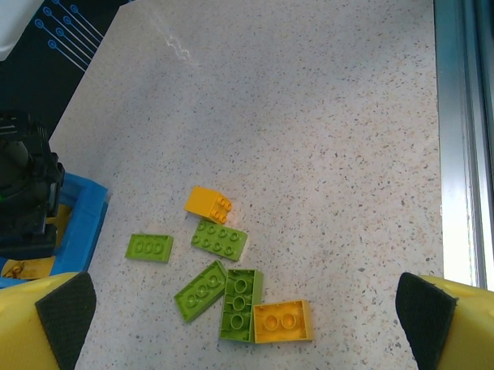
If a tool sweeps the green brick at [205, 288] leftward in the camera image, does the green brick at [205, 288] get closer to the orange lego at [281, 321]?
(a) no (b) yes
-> a
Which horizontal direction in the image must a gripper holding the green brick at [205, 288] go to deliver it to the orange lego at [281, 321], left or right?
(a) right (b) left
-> a
